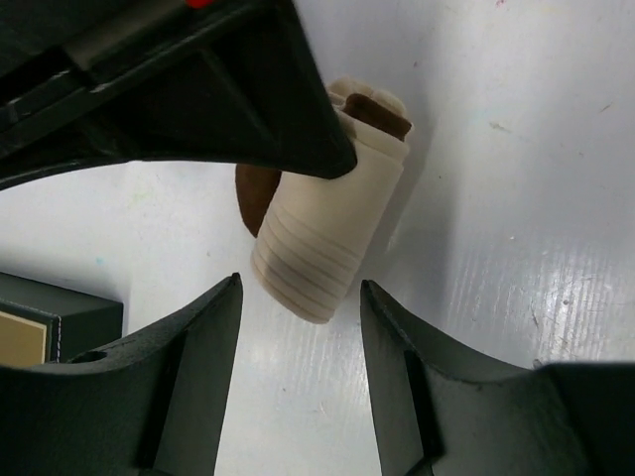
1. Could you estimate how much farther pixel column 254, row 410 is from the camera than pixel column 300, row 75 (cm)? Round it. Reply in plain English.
Measured from the camera, pixel column 254, row 410 sits behind pixel column 300, row 75 by 11 centimeters.
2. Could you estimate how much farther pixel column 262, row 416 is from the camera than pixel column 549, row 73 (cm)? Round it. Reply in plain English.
Measured from the camera, pixel column 262, row 416 sits behind pixel column 549, row 73 by 6 centimeters.
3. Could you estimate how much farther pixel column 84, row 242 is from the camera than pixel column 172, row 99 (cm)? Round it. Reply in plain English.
Measured from the camera, pixel column 84, row 242 sits behind pixel column 172, row 99 by 17 centimeters.
